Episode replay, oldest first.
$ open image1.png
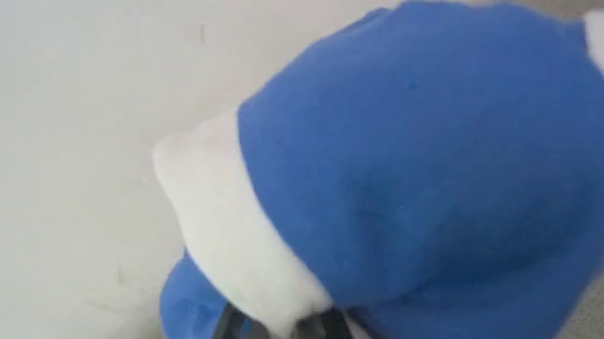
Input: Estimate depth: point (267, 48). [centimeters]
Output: about 38.9 cm
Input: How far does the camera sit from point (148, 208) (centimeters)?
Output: about 42.0 cm
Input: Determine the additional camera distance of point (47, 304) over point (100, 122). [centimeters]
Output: about 7.6 cm
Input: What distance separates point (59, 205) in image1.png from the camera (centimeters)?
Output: about 36.1 cm
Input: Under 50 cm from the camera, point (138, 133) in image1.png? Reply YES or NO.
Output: YES
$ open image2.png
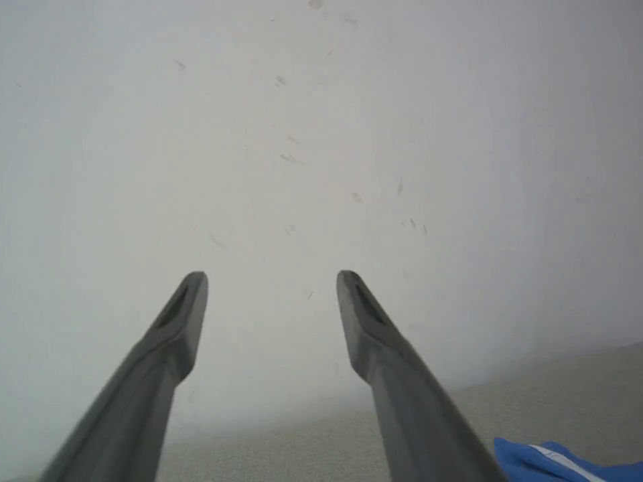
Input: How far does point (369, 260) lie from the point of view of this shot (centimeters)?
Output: about 47.2 cm
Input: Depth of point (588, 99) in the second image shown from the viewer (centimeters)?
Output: about 49.5 cm
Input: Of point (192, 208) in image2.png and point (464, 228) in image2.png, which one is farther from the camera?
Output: point (464, 228) in image2.png
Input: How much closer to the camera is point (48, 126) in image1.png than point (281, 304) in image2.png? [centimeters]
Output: 14.0 cm
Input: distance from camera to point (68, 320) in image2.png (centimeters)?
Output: about 39.0 cm
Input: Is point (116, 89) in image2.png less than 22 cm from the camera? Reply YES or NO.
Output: NO
